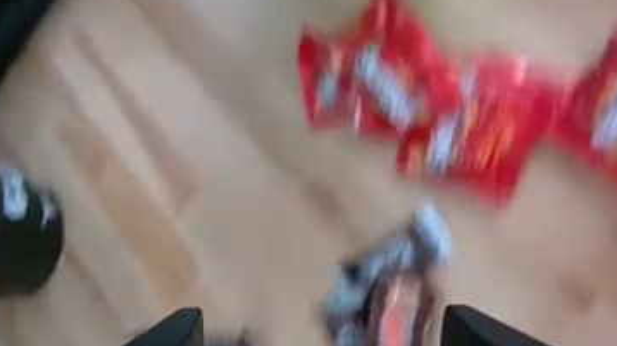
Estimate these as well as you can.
Question: Are both of these false from the camera's view: 'the dark brown-red candy bar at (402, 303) is right of the gripper' and 'the gripper is left of the dark brown-red candy bar'?
(A) no
(B) yes
Answer: (A) no

Question: If the gripper's lateral error is its position minus the dark brown-red candy bar's, with leftward positive in the camera view, is that error positive or negative?
(A) positive
(B) negative
Answer: (A) positive

